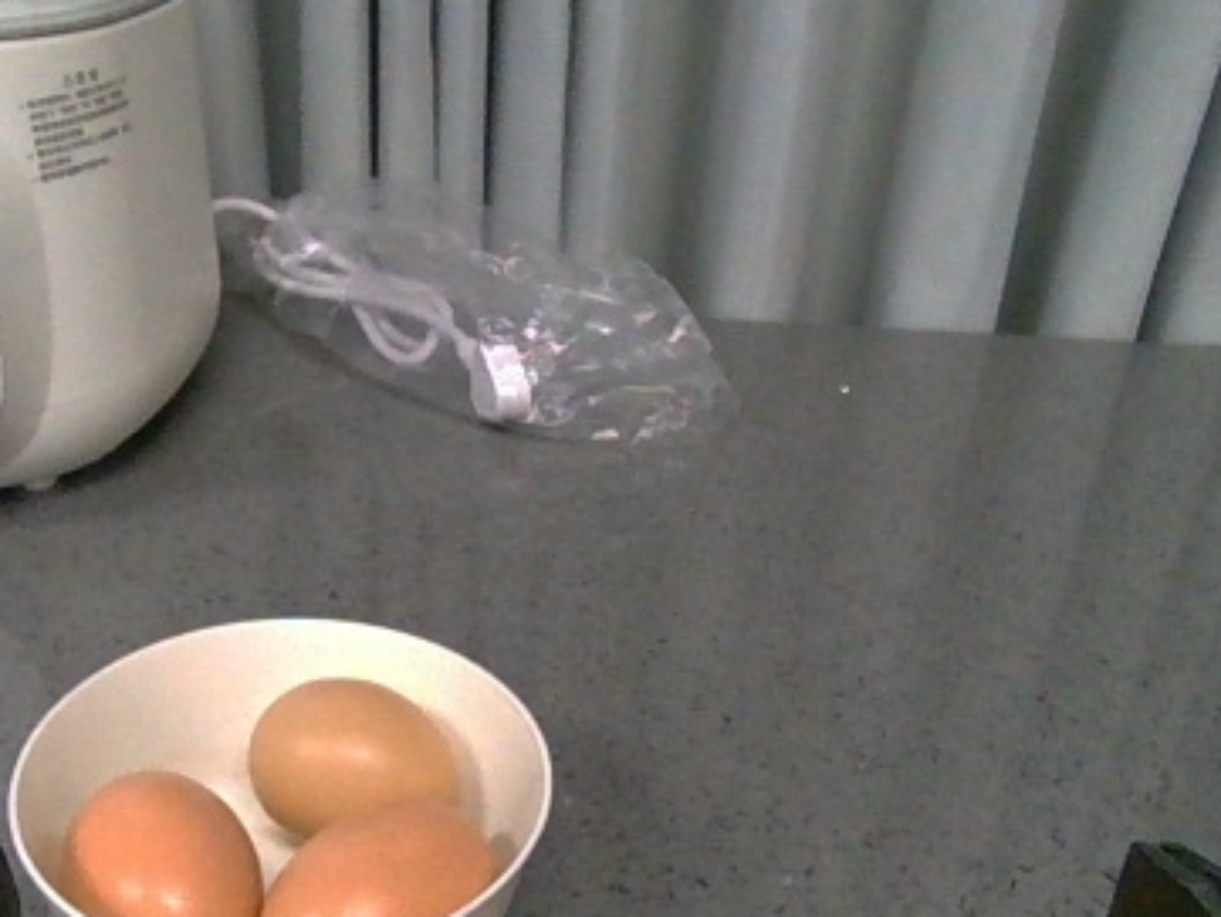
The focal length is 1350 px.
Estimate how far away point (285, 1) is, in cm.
66.3
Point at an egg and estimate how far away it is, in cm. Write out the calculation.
Pixel: (160, 864)
Edges: (79, 816), (257, 906)
Apparent size = sqrt((257 - 79)^2 + (906 - 816)^2) = 199 px
Physical size: about 4.5 cm
Distance from the camera = focal length * physical size / apparent size = 1350 * 4.5 / 199 = 30.5 cm
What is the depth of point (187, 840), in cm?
28.8
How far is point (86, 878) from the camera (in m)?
0.287
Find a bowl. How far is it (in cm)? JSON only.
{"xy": [180, 702], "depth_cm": 34.4}
